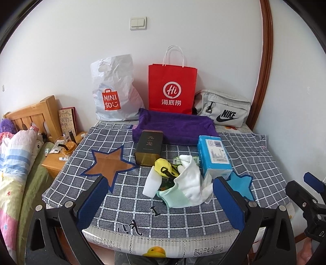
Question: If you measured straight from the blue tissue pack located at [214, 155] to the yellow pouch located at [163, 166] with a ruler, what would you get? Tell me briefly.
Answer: 17.5 cm

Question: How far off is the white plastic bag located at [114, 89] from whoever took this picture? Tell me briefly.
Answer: About 47.9 cm from the camera.

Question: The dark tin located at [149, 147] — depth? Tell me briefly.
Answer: Around 38.4 cm.

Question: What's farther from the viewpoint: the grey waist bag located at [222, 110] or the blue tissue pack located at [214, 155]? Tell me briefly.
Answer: The grey waist bag, it's more distant.

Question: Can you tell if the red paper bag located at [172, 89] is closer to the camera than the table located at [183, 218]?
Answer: no

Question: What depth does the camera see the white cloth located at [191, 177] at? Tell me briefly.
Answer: 29.4 cm, roughly.

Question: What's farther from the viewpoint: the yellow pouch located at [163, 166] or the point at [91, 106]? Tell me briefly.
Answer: Probably the point at [91, 106].

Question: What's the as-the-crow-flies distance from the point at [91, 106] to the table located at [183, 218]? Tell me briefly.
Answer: Best guess: 83.2 cm.

